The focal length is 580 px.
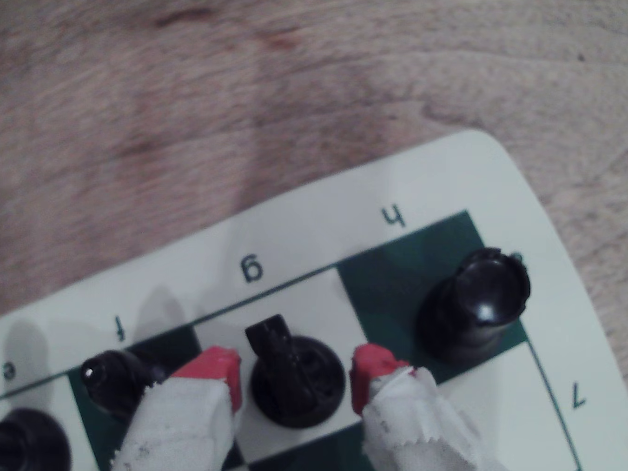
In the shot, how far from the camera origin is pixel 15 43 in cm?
17.8

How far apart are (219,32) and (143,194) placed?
0.059 m

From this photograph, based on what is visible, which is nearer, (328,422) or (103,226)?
(328,422)

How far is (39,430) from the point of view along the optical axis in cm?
12.2

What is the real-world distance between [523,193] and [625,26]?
9.2cm

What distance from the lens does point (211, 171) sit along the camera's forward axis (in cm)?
15.3

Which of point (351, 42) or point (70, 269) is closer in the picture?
point (70, 269)

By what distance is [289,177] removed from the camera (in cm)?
15.1

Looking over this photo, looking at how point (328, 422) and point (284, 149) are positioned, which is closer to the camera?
point (328, 422)

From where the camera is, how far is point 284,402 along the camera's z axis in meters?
0.109

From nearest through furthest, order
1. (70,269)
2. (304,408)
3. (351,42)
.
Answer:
(304,408)
(70,269)
(351,42)

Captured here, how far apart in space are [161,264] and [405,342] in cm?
6.4

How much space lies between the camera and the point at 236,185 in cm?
15.2

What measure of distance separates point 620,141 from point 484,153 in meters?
0.049

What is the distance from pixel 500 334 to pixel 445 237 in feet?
0.104

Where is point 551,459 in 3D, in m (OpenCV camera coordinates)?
(0.060, 0.055, 0.121)

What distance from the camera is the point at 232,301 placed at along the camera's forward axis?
14.0 centimetres

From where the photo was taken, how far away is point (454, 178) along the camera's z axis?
0.487 ft

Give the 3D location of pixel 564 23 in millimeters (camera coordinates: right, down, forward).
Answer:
(87, -74, 168)

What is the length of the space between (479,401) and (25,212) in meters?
0.137

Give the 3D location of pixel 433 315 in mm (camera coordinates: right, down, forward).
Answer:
(27, 18, 127)

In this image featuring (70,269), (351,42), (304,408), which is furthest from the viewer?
(351,42)

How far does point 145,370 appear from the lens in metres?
0.107
